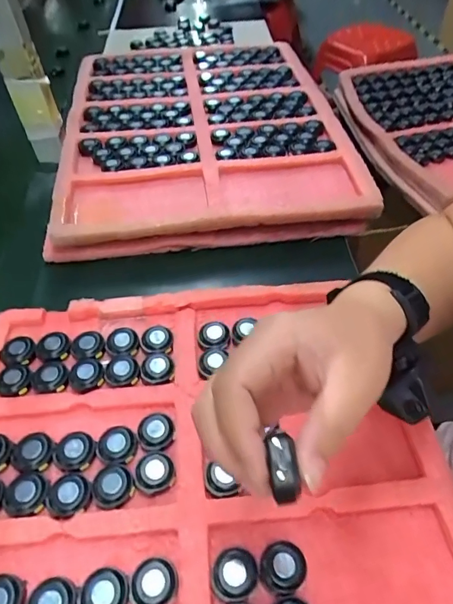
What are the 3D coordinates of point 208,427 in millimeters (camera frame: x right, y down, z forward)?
(-8, 59, 201)

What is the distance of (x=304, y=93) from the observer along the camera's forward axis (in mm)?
677

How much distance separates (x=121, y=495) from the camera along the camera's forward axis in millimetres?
309

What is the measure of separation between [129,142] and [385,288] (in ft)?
1.457

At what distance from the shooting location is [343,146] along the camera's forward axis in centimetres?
56.9

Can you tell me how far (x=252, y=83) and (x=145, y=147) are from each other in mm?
252

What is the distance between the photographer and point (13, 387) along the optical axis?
0.367 metres

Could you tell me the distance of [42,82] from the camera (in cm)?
55.7

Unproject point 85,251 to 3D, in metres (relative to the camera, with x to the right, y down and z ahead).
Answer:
(-0.160, -0.058, 0.488)

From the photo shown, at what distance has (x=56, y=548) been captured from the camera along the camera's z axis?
0.292 metres

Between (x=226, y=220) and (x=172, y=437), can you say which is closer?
(x=172, y=437)

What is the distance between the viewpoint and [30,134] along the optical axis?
605mm

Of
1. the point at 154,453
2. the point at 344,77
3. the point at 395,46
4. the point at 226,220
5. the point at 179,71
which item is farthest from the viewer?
the point at 395,46

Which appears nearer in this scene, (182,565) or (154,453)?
(182,565)

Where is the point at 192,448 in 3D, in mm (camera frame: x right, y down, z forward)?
(-26, 113, 332)

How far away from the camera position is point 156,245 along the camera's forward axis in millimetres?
497

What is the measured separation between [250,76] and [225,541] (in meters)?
0.695

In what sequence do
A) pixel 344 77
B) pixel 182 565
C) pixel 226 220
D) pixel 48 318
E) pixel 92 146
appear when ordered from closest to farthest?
pixel 182 565, pixel 48 318, pixel 226 220, pixel 92 146, pixel 344 77

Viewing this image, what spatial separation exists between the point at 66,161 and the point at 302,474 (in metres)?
0.589

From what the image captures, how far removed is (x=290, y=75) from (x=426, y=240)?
0.494 m

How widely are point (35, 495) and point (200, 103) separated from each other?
0.590 metres

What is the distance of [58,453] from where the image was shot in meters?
0.329

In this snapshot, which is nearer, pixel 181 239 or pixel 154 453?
pixel 154 453
